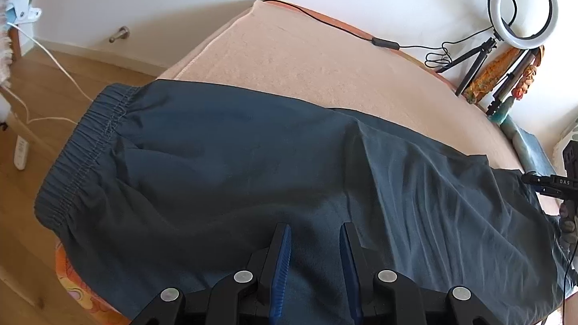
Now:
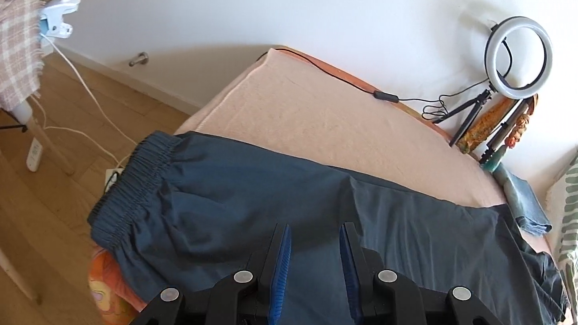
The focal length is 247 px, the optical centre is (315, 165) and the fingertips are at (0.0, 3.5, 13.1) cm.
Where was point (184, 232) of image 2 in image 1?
[145, 196]
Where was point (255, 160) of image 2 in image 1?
[237, 106]
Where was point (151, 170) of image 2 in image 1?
[103, 126]
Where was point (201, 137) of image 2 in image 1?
[168, 82]
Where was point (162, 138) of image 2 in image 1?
[119, 88]
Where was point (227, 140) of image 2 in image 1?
[204, 84]
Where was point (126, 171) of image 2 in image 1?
[76, 130]
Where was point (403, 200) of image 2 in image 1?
[418, 151]
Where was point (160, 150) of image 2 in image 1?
[116, 102]
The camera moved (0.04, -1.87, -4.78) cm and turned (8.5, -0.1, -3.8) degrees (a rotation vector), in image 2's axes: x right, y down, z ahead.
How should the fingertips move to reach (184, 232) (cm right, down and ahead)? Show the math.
In image 1: (145, 196)
Lens distortion: too large to triangulate
Estimated depth ≈ 15.0 cm
Right of the camera ≈ -9.2 cm
Down from the camera ≈ 4.6 cm
From the fingertips = (right, down, depth) - fingertips = (-9.2, 4.6, 15.0) - (0.0, 3.5, 13.1) = (-9.2, 1.1, 1.9) cm
Would the fingertips close on that exact spot? no
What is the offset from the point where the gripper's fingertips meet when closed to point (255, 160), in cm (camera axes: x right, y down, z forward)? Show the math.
In image 1: (237, 106)
Lens distortion: too large to triangulate
Estimated depth ≈ 21.5 cm
Right of the camera ≈ -5.4 cm
Down from the camera ≈ -0.4 cm
From the fingertips = (right, down, depth) - fingertips = (-5.4, -0.4, 21.5) - (0.0, 3.5, 13.1) = (-5.4, -3.9, 8.4) cm
Would the fingertips close on that exact spot? no
